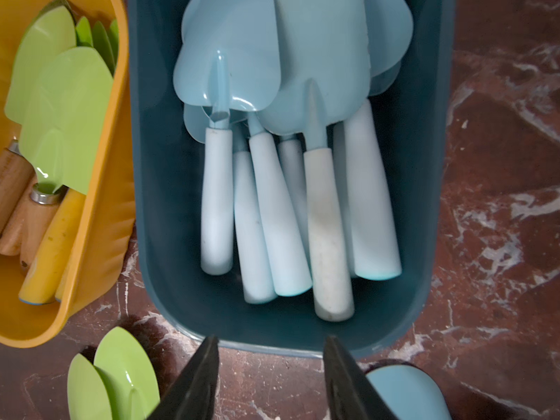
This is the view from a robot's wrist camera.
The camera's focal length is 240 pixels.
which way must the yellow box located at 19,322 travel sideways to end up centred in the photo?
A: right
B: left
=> A
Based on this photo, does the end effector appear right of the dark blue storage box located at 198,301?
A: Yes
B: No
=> A
